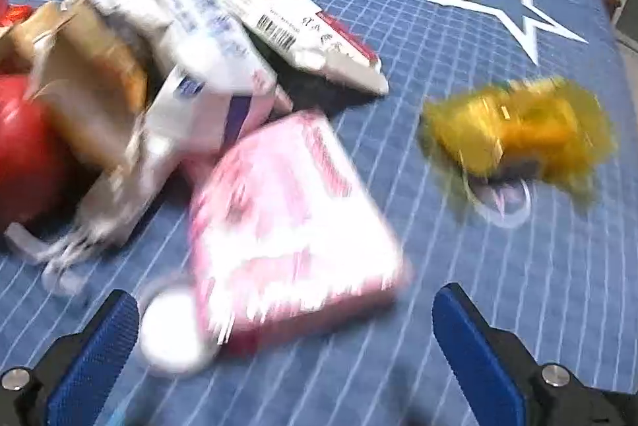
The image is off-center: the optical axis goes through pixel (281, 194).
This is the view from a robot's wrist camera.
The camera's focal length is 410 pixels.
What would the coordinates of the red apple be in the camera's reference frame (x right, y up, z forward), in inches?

(-4.4, 0.5, 5.2)

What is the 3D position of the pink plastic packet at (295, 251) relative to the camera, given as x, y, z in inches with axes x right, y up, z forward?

(0.1, -0.8, 5.4)

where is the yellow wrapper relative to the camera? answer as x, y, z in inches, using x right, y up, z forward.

(4.8, 1.1, 6.1)

